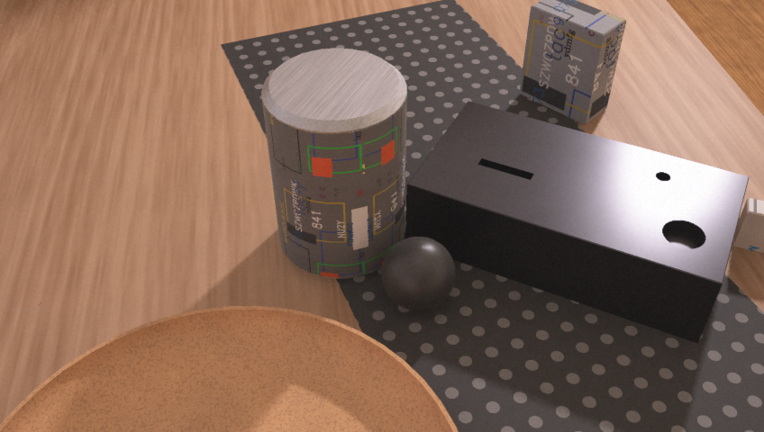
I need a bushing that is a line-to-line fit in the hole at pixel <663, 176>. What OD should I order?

0.3 inches.

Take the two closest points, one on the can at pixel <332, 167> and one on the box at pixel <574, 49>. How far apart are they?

6.3 inches.

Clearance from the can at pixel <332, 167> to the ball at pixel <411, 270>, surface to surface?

0.3 inches.

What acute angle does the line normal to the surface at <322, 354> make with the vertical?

25°.

